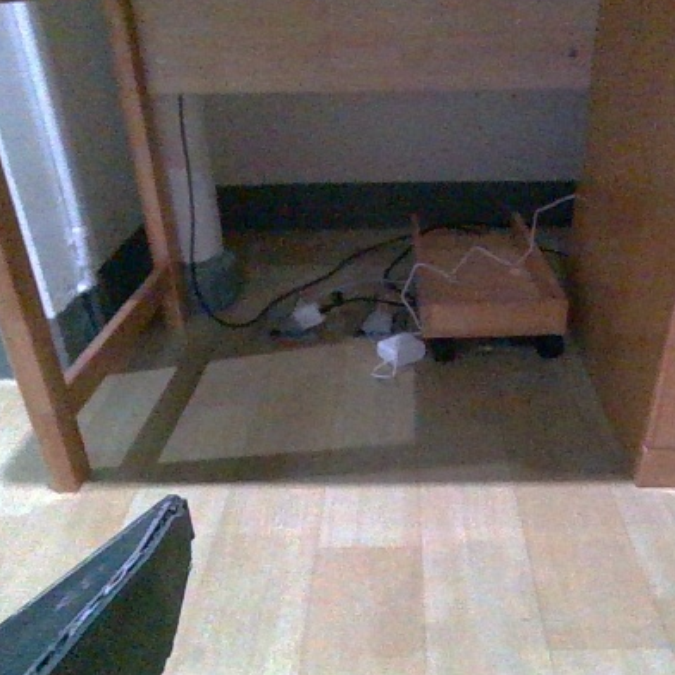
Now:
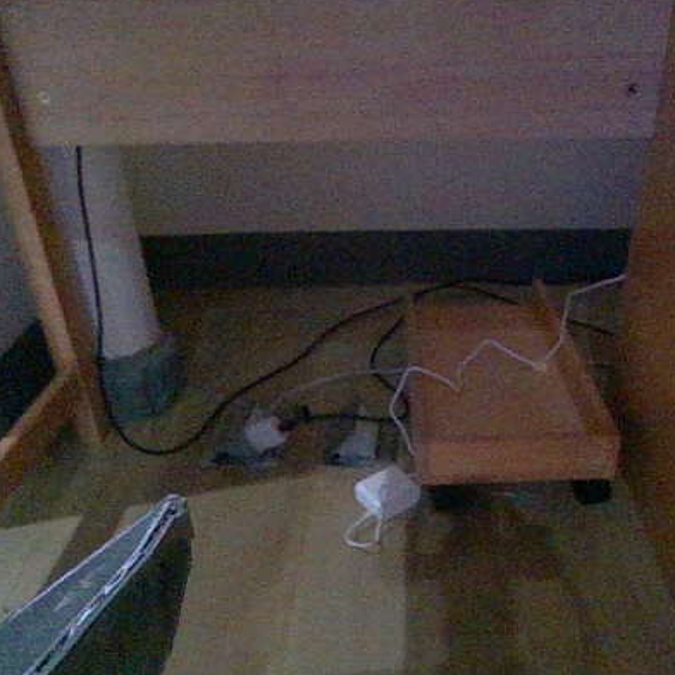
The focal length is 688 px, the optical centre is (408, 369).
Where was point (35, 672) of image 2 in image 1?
on the gripper
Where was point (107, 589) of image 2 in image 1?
on the gripper
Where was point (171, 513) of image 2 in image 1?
on the gripper
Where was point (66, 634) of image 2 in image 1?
on the gripper
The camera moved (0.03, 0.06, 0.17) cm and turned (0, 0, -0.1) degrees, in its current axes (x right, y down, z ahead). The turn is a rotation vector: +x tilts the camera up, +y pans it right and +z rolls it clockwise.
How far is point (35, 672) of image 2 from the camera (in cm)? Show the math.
In image 1: it moves with the camera, so can't triangulate
Depth by eye: about 6.6 cm
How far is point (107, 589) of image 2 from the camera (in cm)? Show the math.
In image 1: it moves with the camera, so can't triangulate
Depth by eye: about 7.8 cm
